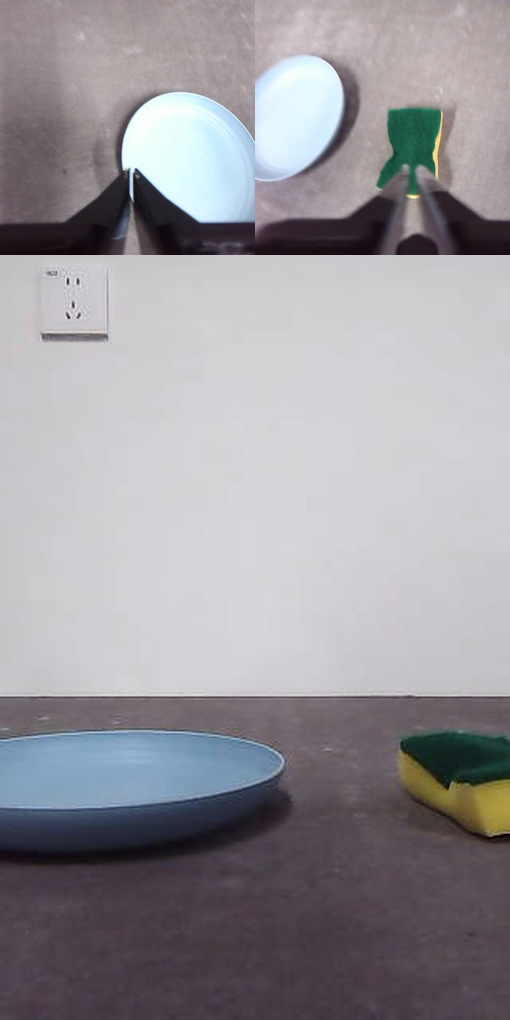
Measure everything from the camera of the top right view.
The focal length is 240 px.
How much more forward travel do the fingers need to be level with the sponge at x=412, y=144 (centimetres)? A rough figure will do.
13cm from the fingertips.
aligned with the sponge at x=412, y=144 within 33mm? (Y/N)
N
